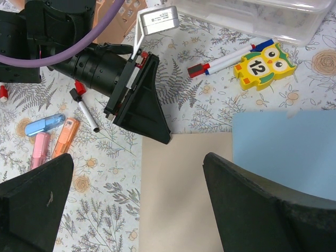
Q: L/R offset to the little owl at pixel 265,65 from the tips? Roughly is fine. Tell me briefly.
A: Close to 18 cm to the right.
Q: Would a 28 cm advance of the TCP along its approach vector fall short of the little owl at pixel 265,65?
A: No.
